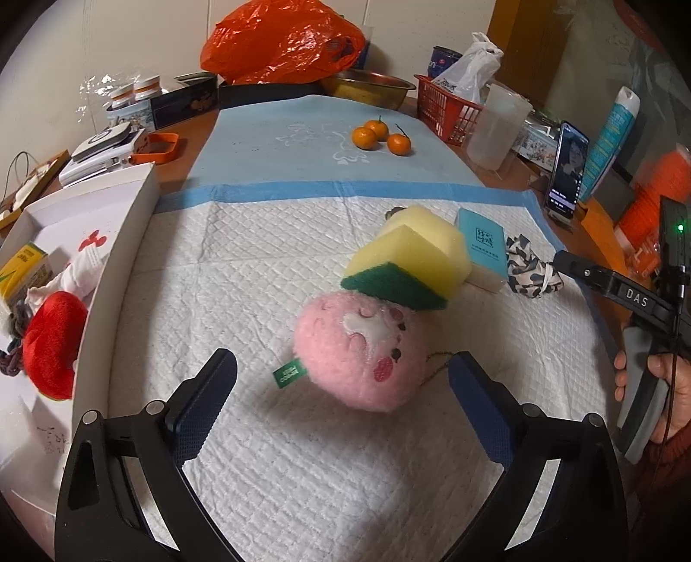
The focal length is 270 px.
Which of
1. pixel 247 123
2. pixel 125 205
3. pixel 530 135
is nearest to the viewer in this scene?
pixel 125 205

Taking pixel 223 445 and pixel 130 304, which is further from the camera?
pixel 130 304

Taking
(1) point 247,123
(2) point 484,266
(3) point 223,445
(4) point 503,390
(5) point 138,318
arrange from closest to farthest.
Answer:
(4) point 503,390 → (3) point 223,445 → (5) point 138,318 → (2) point 484,266 → (1) point 247,123

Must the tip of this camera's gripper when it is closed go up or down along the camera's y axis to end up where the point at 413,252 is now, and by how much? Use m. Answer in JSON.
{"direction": "up", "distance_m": 0.049}

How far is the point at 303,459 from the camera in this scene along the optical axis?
0.388 feet

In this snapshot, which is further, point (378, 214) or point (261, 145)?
point (261, 145)

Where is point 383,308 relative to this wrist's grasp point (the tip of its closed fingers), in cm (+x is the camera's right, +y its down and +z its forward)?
(2.1, -2.1, 0.5)

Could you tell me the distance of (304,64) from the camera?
32.4 cm

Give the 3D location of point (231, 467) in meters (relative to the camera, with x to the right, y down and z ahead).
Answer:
(-0.059, 0.098, 0.108)

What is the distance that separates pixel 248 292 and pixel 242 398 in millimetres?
73

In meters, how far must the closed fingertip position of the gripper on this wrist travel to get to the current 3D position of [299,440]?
0.055

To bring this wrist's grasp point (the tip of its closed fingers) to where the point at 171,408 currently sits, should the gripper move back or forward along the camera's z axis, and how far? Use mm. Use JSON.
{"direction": "back", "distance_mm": 67}

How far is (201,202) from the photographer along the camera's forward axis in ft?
0.726

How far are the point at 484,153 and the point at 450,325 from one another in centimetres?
32.6

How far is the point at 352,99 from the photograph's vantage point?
1.283ft

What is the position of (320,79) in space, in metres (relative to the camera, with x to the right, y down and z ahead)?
(-0.038, -0.356, 0.365)

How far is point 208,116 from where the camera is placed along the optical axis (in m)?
0.371

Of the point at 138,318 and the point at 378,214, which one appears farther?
the point at 378,214

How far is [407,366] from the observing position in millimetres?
121

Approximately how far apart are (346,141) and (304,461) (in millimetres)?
371

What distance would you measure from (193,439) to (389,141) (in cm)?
37.7

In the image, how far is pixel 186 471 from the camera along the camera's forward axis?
0.326 feet

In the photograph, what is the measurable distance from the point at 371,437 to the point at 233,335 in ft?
0.336

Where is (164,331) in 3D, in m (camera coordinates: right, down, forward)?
(-0.118, 0.032, 0.146)

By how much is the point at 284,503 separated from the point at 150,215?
25.6cm

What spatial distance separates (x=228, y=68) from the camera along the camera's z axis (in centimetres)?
32.9

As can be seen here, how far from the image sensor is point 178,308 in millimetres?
158
